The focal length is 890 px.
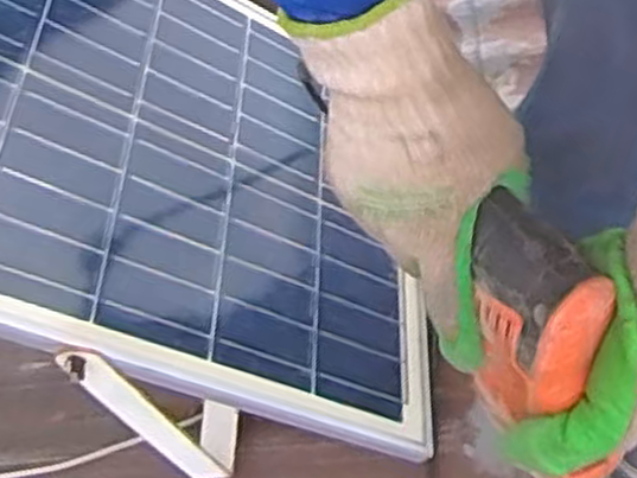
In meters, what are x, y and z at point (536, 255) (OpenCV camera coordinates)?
(0.103, 0.006, 0.417)

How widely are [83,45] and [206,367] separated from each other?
0.245 meters

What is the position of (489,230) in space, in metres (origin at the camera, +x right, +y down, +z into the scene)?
(0.082, -0.006, 0.424)

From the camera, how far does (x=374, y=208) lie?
42.7 cm

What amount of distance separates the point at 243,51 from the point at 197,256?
204mm

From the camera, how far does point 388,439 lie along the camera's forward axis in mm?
657

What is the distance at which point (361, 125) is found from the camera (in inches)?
16.27

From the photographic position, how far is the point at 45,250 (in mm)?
544

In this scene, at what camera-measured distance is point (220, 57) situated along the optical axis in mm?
713

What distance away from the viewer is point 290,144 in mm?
725

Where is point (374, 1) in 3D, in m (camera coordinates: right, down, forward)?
(0.024, -0.101, 0.364)

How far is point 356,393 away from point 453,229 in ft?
0.849

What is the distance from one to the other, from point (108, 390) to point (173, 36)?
0.927 ft

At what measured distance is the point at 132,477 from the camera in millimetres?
735

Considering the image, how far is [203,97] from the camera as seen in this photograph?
0.682 m

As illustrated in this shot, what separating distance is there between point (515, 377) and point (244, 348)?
211 millimetres

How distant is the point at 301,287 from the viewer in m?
0.658
